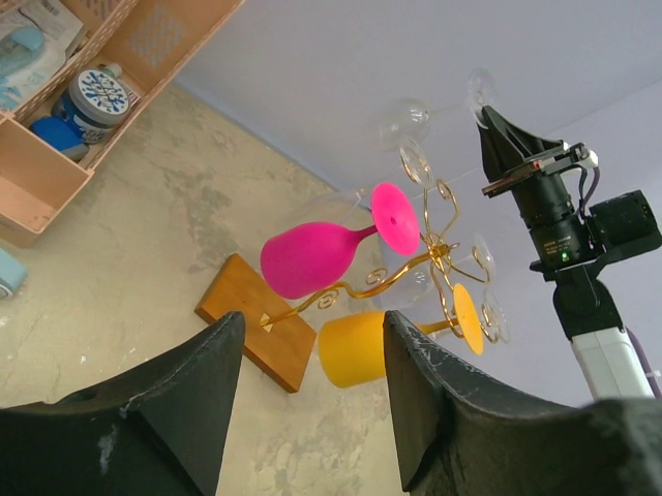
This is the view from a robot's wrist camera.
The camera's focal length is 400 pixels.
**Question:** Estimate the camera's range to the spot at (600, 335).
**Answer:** 17.5 in

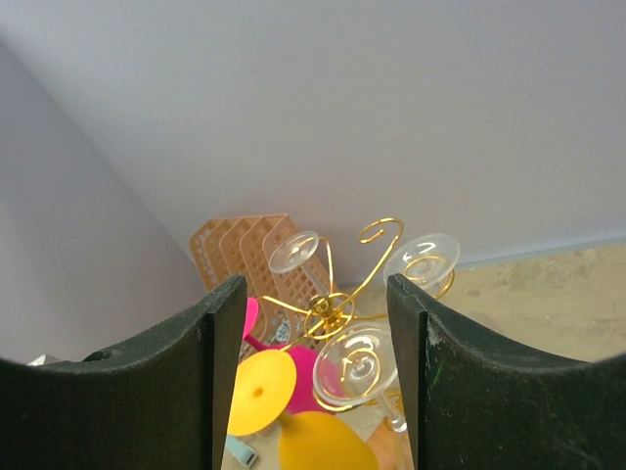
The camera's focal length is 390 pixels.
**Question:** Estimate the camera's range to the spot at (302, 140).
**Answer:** 29.4 in

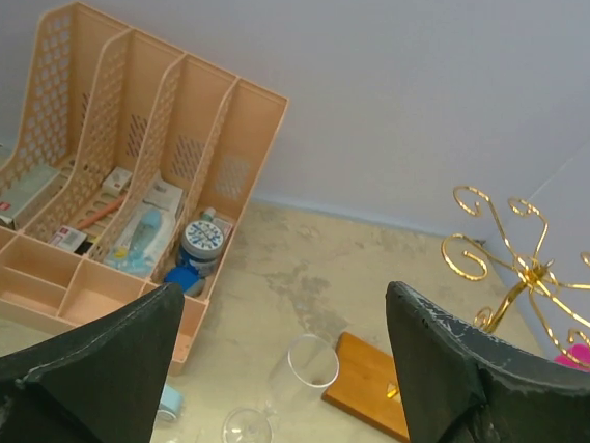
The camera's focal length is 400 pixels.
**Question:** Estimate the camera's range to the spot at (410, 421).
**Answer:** 4.5 in

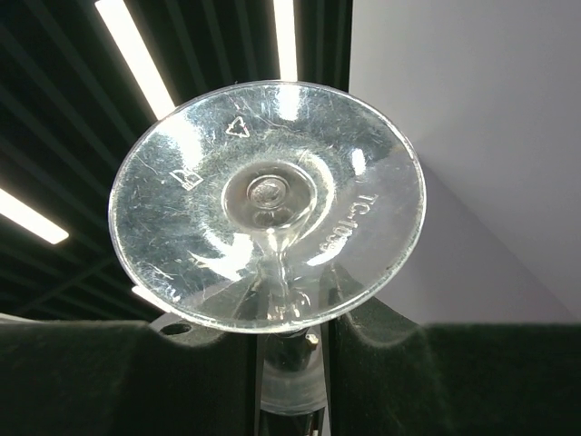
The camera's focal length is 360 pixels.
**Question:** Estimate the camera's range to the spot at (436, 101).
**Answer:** 33.2 in

